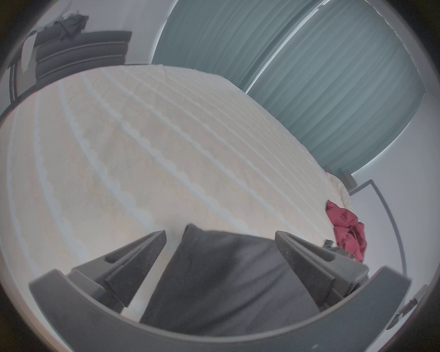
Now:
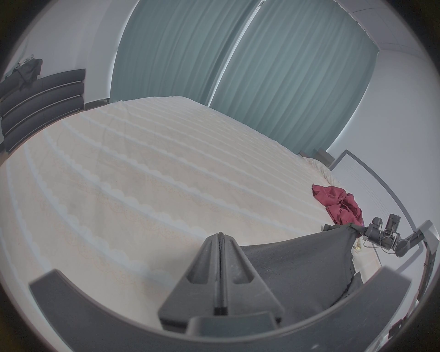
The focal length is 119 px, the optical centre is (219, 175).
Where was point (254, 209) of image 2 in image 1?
[262, 194]
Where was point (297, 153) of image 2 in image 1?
[322, 167]
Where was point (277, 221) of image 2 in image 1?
[281, 215]
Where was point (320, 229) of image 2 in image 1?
[322, 242]
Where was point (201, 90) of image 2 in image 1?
[243, 75]
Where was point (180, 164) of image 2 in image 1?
[201, 128]
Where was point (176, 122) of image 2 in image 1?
[209, 95]
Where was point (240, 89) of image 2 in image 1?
[282, 84]
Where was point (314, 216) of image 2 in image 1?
[319, 229]
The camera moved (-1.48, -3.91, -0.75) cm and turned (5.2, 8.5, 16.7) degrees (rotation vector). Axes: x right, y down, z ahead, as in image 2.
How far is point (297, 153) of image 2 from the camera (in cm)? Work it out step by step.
Same point in image 1: (322, 167)
Lens distortion: too large to triangulate
Depth by eye: about 160.4 cm
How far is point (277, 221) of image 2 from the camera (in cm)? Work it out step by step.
Same point in image 1: (281, 215)
Lens distortion: too large to triangulate
Depth by eye: about 26.4 cm
